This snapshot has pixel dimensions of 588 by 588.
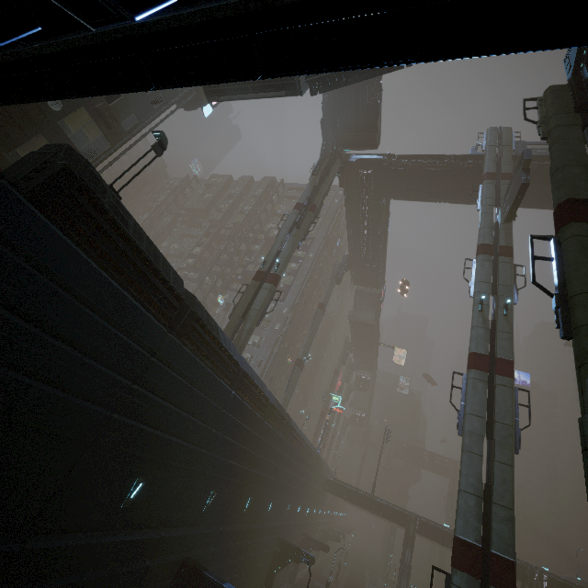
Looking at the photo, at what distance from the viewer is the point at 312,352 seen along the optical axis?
67.6 metres

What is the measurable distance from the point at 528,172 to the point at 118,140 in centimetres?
2665

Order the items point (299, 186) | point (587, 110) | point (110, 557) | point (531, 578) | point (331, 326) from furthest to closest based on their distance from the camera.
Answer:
1. point (331, 326)
2. point (299, 186)
3. point (531, 578)
4. point (587, 110)
5. point (110, 557)

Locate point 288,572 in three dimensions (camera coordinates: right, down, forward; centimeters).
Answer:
(-60, 3325, 3506)

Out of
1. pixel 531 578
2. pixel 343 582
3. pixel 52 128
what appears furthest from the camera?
pixel 343 582

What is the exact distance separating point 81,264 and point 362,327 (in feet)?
179

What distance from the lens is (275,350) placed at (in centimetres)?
4194

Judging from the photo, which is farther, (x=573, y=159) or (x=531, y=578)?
(x=531, y=578)

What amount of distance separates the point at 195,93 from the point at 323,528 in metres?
68.0

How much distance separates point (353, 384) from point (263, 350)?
45.2 m

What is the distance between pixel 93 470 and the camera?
8.56 metres

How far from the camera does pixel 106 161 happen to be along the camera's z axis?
63844mm

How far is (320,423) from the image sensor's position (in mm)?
55906

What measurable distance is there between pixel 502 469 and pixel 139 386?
1612 centimetres

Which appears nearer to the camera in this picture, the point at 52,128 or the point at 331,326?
the point at 52,128

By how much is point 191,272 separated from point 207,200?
20.1 m

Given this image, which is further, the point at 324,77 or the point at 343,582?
the point at 343,582

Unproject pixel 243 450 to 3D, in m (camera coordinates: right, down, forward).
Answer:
(-2.90, 9.08, 17.05)

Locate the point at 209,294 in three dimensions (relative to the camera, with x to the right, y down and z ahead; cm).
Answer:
(-1388, 8, 4803)

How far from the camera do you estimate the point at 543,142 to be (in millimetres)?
29297

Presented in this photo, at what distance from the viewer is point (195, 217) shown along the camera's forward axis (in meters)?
66.0

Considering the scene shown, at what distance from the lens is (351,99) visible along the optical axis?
2902 centimetres

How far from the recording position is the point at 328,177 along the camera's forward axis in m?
30.6
